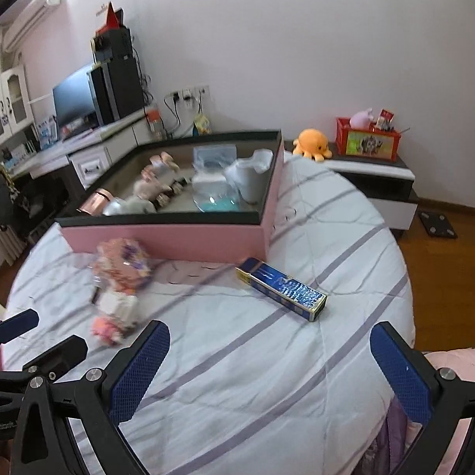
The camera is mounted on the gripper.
**Question:** How far back from the lens is the blue box @ column 283, row 289, in centimetres? Answer in a sentence.
**Answer:** From the lens, the blue box @ column 283, row 289 is about 19.1 centimeters away.

**Question:** What's nearer the camera in this picture, the orange plush @ column 312, row 145 or the pink bin @ column 168, row 238? Answer in a sentence.
**Answer:** From the camera's viewpoint, the closer of the orange plush @ column 312, row 145 and the pink bin @ column 168, row 238 is the pink bin.

**Question:** Straight-line distance, the pink bin @ column 168, row 238 to the blue box @ column 283, row 289, in centimetres? Answer in a sentence.
**Answer:** The estimated distance from the blue box @ column 283, row 289 to the pink bin @ column 168, row 238 is 12.1 centimeters.

**Question:** How wide should I open the fingers to get around the blue box @ column 283, row 289, in centimetres? Answer in a sentence.
**Answer:** The real width of the blue box @ column 283, row 289 is roughly 2.4 centimeters.

